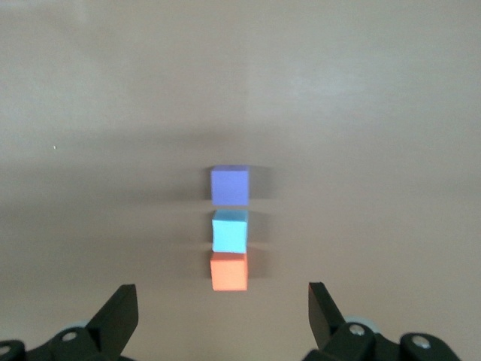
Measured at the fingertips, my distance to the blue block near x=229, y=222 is 0.342 metres.
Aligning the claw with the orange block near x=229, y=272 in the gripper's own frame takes 0.009 metres to the left and 0.146 metres down.
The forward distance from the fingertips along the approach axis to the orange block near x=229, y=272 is 0.348 metres.
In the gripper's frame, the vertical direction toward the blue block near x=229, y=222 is down.
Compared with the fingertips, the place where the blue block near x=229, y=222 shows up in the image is higher.
